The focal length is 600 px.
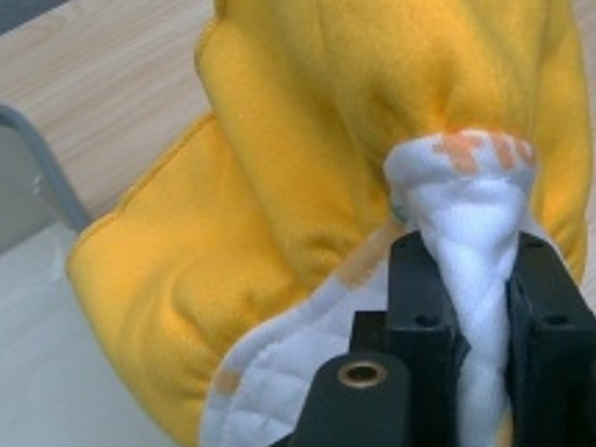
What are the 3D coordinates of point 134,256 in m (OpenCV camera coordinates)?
(-0.046, 0.010, 0.185)

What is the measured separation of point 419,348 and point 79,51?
0.425 m

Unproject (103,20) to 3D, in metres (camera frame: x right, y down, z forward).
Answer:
(-0.133, -0.142, 0.458)

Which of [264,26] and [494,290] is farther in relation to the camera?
[264,26]

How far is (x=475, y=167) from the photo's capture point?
0.087m

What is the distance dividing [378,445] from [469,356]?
0.096 ft

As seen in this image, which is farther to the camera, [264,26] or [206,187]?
[206,187]

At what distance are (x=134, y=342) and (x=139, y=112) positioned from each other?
262 mm

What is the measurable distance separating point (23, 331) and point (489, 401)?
0.306 meters

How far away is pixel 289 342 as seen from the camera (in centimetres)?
12.8

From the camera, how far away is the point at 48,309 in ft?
1.116

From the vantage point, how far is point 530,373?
0.073 metres

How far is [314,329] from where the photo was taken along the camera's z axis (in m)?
0.123

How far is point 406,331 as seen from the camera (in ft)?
0.253

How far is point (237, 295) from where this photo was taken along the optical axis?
0.146 metres

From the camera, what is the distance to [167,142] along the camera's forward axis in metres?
0.388

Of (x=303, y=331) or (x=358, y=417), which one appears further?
(x=303, y=331)
